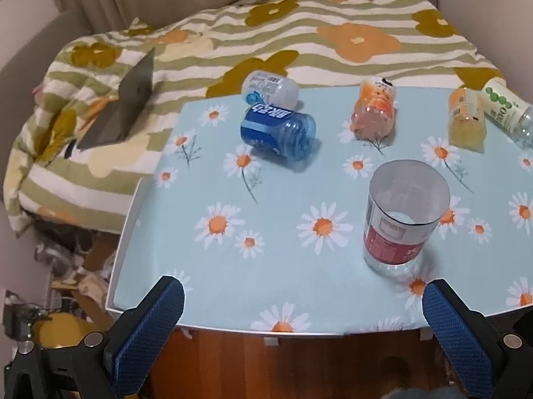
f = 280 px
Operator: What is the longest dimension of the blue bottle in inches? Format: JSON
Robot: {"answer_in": 4}
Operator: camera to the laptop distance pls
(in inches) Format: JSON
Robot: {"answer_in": 31}
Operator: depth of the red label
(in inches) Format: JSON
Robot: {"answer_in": 10}
